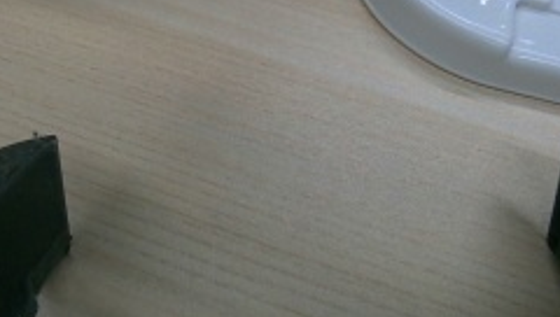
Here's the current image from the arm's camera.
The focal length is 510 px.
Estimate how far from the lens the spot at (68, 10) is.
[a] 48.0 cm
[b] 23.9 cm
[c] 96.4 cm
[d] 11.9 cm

[d]

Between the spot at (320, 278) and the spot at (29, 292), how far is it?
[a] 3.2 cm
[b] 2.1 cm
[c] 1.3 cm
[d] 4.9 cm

[d]

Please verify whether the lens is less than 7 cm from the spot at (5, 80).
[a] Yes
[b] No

[b]

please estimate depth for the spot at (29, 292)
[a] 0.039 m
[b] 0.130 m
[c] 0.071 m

[c]

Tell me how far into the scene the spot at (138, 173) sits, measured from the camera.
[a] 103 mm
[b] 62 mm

[a]

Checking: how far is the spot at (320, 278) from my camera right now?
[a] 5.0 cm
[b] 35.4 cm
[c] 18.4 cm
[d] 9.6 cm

[d]

